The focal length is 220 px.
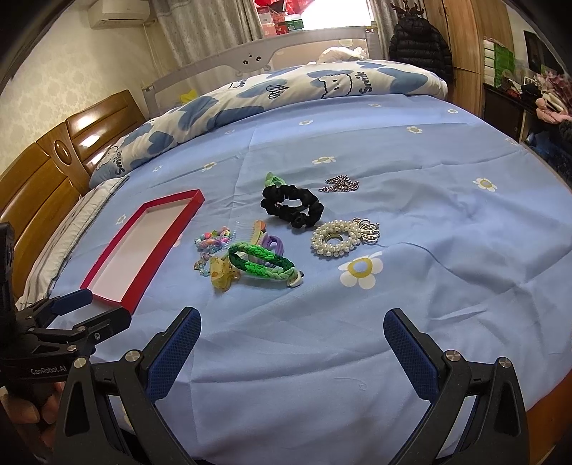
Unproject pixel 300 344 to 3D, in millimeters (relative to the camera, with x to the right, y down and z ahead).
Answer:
(9, 88, 183)

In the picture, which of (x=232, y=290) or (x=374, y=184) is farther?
(x=374, y=184)

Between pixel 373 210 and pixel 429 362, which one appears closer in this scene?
pixel 429 362

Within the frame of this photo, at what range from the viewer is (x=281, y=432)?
5.17 inches

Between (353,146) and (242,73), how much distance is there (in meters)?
1.384

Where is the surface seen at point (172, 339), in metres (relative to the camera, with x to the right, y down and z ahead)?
(-0.051, 0.040, 0.079)

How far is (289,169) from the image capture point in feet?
1.407

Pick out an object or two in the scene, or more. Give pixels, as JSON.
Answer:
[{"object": "pearl ring", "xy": [336, 239]}]

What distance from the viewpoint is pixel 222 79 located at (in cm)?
125.4

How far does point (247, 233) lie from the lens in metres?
0.327

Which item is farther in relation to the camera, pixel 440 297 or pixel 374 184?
pixel 374 184

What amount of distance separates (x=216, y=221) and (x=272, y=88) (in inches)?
30.21

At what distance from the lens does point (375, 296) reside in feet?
0.651

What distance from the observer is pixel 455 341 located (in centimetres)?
14.6

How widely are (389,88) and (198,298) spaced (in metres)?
1.079

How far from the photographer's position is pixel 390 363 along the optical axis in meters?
0.153

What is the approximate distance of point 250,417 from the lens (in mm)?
143

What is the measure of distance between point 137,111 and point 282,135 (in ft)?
5.337
